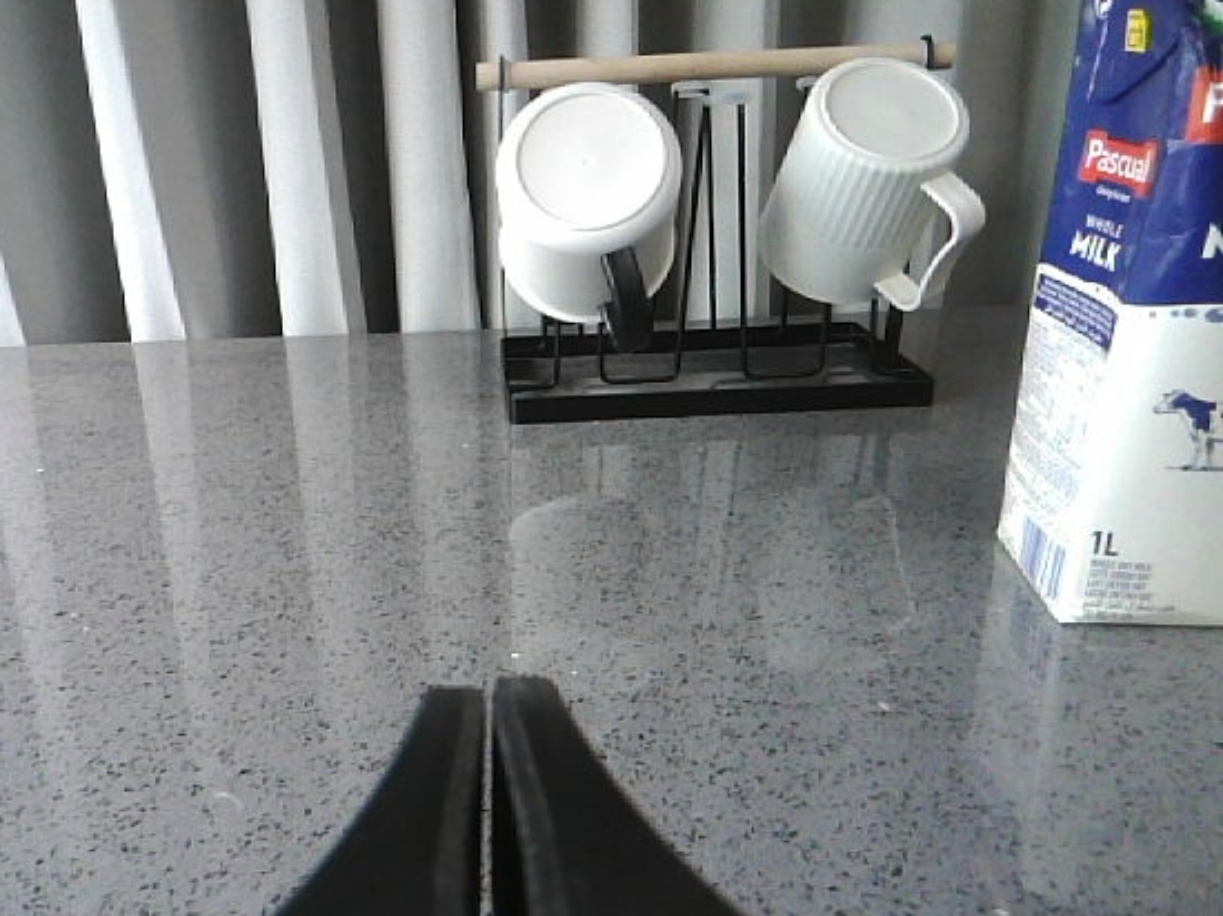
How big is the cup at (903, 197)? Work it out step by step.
Actual size ≈ 9.8 cm
Opposite edges: (787, 151), (979, 228)
Size in pixels = sqrt((979 - 787)^2 + (228 - 151)^2) = 207 px
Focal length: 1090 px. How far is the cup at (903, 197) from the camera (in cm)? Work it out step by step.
Distance from the camera = focal length * actual size / size in pixels = 1090 * 9.8 / 207 = 51.6 cm
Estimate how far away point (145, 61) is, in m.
0.710
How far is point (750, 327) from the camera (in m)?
0.675
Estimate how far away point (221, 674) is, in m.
0.354
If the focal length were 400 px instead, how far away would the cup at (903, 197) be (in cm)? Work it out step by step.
Distance from the camera = focal length * actual size / size in pixels = 400 * 9.8 / 207 = 18.9 cm
